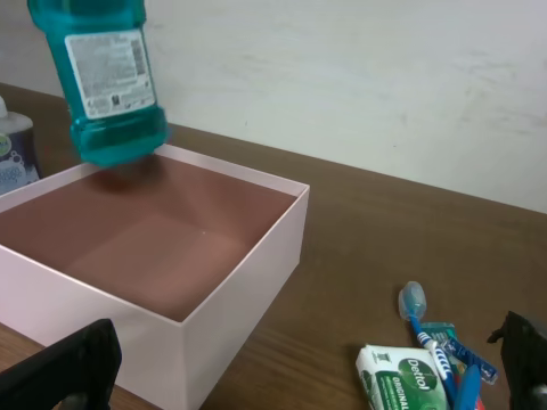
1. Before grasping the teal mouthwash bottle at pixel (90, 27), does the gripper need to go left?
Yes.
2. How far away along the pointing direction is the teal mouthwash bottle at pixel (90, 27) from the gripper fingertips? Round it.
Around 0.20 m to go.
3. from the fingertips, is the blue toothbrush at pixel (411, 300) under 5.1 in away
No.
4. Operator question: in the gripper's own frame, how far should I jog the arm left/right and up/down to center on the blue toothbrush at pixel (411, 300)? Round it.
It's 0.10 m right and 0.14 m down.
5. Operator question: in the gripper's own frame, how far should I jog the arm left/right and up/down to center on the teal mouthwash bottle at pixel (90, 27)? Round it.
Go 0.14 m left and 0.08 m up.
